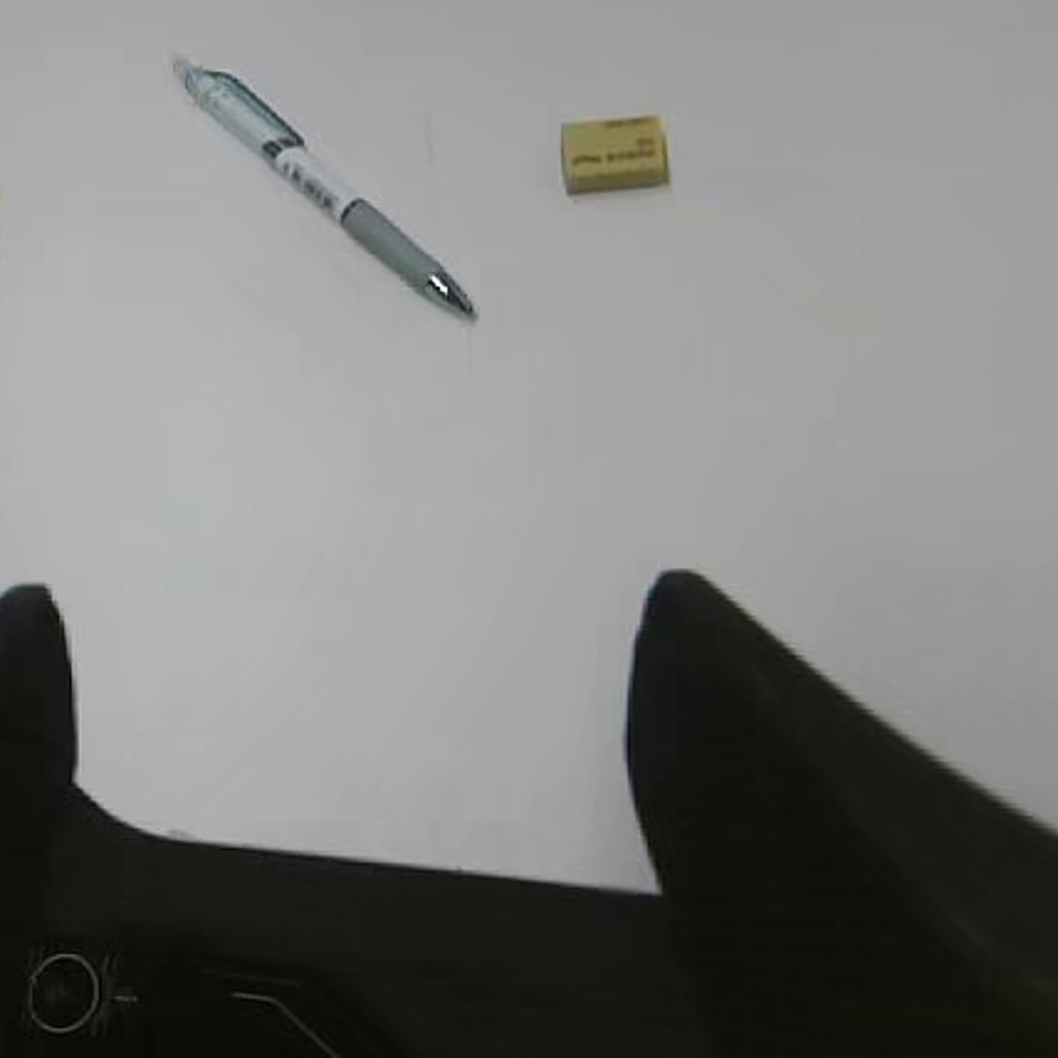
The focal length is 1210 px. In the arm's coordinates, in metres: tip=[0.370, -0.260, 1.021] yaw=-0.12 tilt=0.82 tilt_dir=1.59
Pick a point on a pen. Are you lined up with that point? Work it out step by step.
Pen: at (325, 184)
Where the gripper would land, going straight down: (466, 823)
Gap right in the picture ~ -0.037 m
Gap up in the picture ~ 0.204 m
Picture right, in the arm's axes = (cos(yaw), sin(yaw)) = (cos(-0.12), sin(-0.12)) = (0.993, -0.120)
Picture up, in the arm's axes = (-sin(yaw), cos(yaw)) = (0.120, 0.993)
Move = gap right * picture right + gap up * picture up = -0.037 * (0.993, -0.120) + 0.204 * (0.120, 0.993) = (-0.012, 0.207) m
Goal = tip + move = (0.370, -0.260) + (-0.012, 0.207) = (0.358, -0.053) m
Length of the move = sqrt((-0.012)**2 + 0.207**2) = 0.207 m
Lined up (within 0.02 m)? 0.207 >= 0.02, so no
